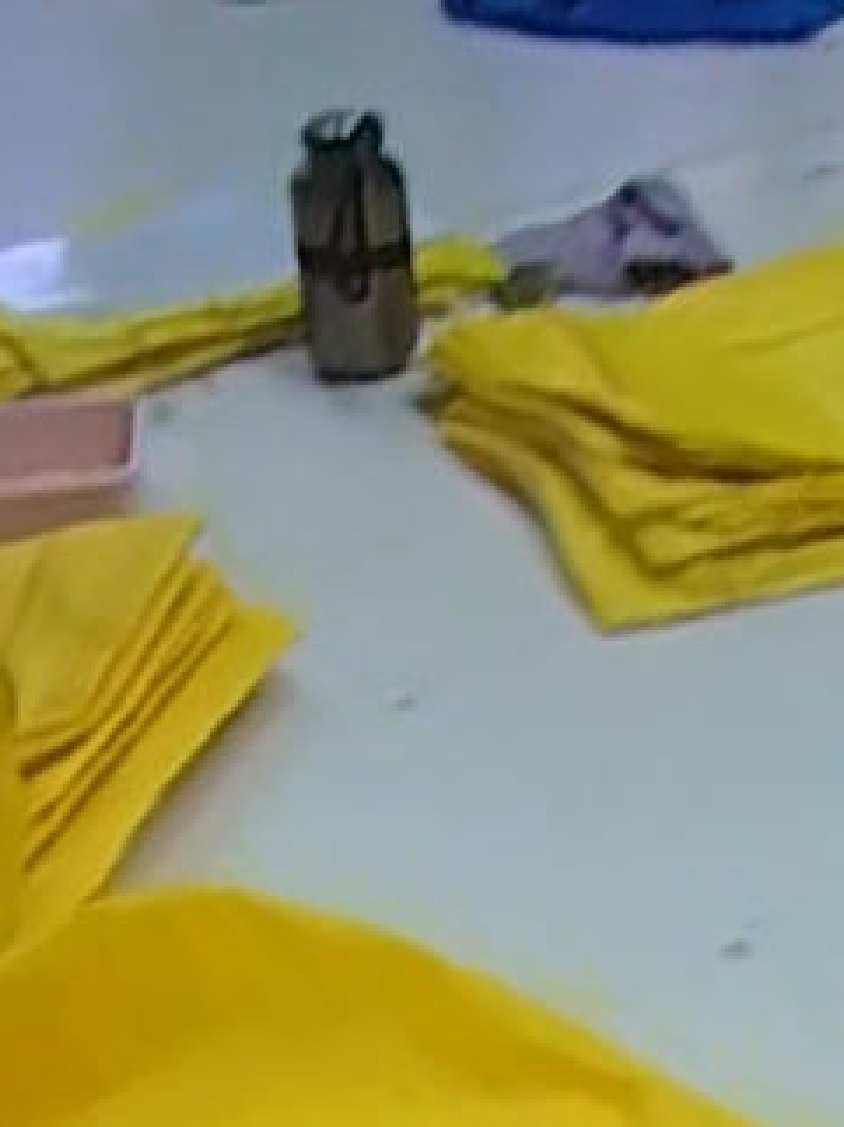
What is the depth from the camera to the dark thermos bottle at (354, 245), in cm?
137.9
